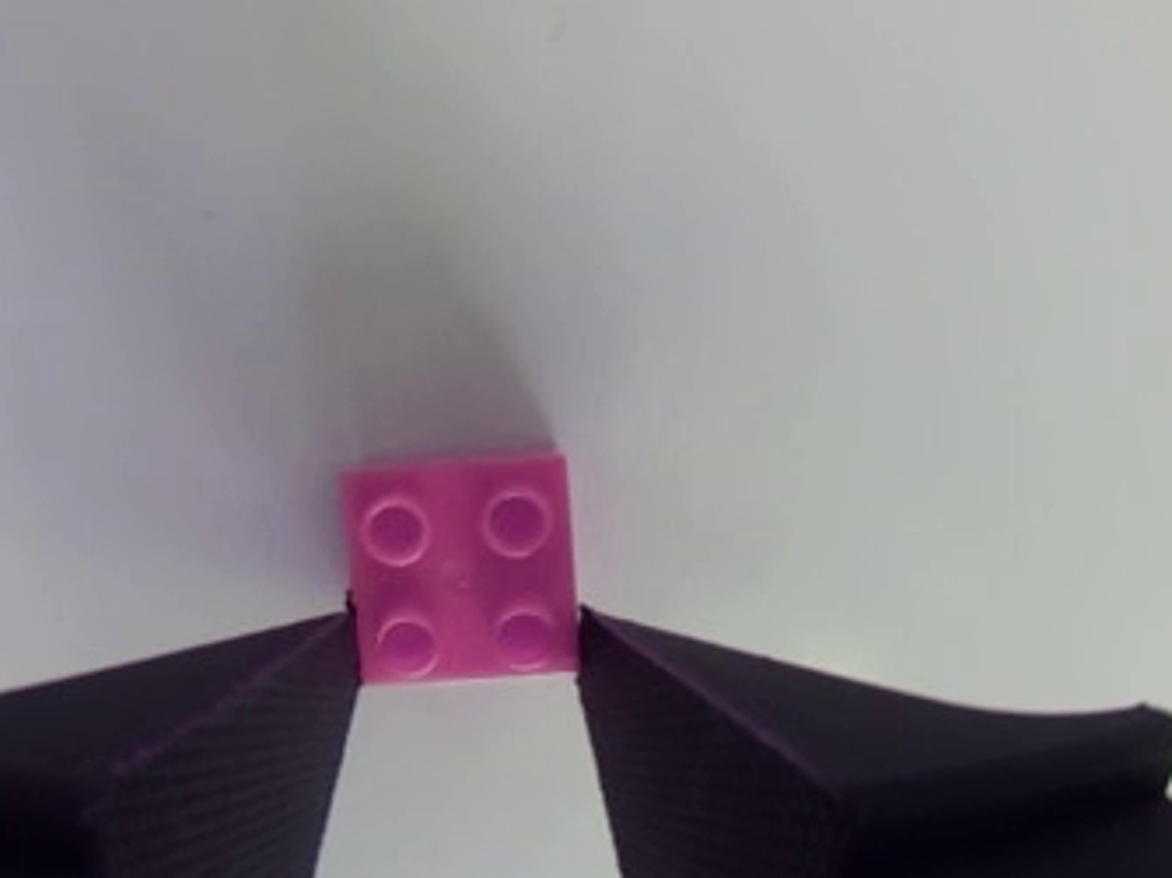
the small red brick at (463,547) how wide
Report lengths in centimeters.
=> 3.3
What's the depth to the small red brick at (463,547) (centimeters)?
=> 11.6
